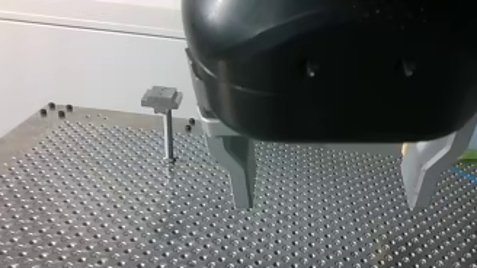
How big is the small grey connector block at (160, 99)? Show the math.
Actual span ~ 4.4 cm
Endpoints: (143, 98), (179, 102)
Span in pixels = sqrt((179 - 143)**2 + (102 - 98)**2) = 36 px
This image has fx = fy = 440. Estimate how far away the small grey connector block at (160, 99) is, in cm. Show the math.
Distance = focal length * actual span / span in pixels = 440 * 4.4 / 36 = 53.8 cm
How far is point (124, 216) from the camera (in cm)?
52.9
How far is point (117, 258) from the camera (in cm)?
46.6
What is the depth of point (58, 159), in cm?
62.4
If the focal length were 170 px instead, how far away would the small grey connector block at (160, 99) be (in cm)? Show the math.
Distance = focal length * actual span / span in pixels = 170 * 4.4 / 36 = 20.8 cm
